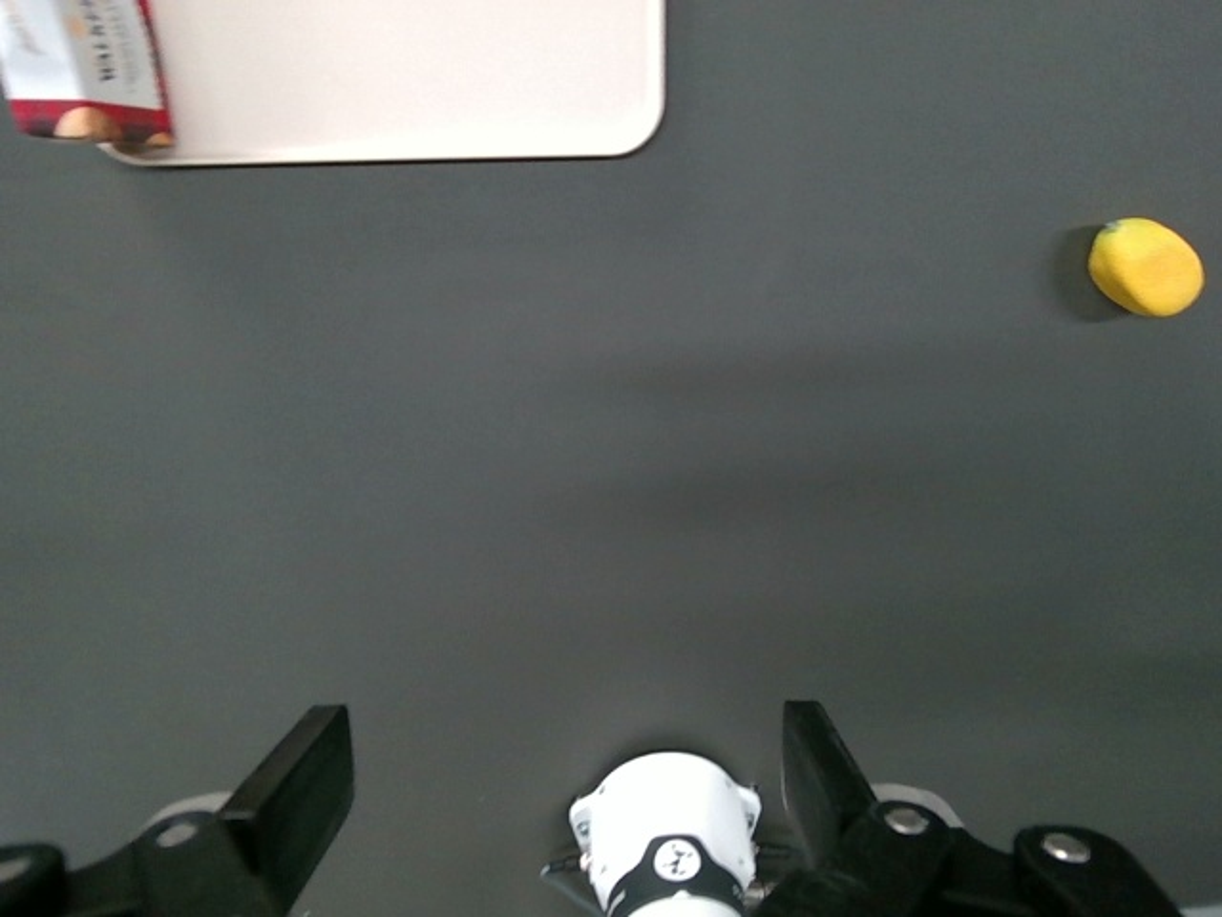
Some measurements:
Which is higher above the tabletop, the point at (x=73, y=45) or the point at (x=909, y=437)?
point at (x=73, y=45)
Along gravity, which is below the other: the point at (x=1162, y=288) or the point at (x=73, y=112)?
point at (x=1162, y=288)
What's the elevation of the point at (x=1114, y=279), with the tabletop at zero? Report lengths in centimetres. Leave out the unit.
1.8
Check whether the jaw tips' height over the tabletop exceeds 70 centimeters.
nope
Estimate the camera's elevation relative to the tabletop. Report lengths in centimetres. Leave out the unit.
55.4
